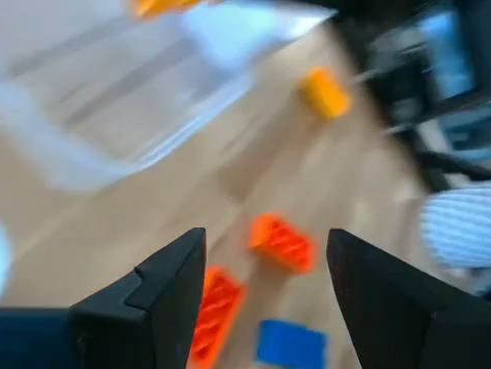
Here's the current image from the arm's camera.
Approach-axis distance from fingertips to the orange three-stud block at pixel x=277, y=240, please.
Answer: 16 cm
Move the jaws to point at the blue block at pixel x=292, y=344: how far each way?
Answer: 3 cm right; 16 cm down
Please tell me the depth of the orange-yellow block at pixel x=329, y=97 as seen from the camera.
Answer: 42 cm
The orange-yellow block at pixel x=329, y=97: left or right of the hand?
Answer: Right
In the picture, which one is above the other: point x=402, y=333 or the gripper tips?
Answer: The gripper tips
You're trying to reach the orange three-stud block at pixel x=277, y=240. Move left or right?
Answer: Right
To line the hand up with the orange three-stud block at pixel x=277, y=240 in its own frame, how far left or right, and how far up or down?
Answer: 2 cm right; 9 cm down
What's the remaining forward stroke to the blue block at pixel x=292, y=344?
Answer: 11 cm
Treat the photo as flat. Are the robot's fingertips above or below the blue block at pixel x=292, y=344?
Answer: Above
